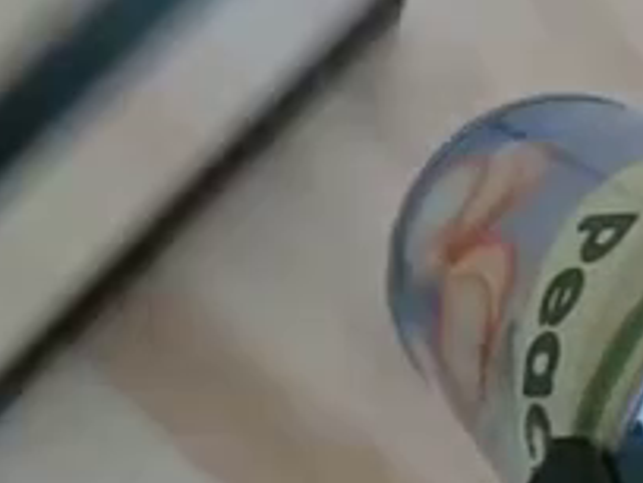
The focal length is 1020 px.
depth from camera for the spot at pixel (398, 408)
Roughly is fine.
around 32 centimetres
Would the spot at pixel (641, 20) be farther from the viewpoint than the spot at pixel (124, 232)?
yes
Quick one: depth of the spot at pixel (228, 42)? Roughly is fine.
around 29 centimetres
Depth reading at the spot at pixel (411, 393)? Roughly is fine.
around 32 centimetres
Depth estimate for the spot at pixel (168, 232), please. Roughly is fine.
around 32 centimetres
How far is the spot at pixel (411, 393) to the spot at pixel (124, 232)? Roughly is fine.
around 10 centimetres
